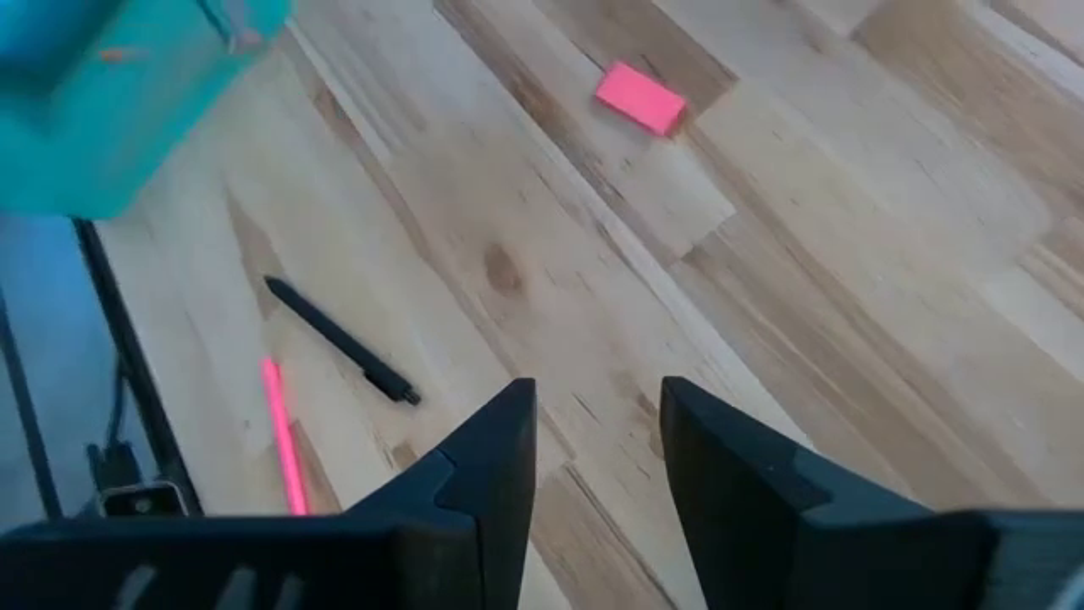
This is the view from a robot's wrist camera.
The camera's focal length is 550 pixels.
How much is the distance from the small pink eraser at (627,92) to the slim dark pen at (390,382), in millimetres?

199 millimetres.

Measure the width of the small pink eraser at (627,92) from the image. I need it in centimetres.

2.1 centimetres.

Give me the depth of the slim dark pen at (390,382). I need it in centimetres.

30.2 centimetres.

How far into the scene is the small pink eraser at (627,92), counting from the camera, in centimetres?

28.2 centimetres.

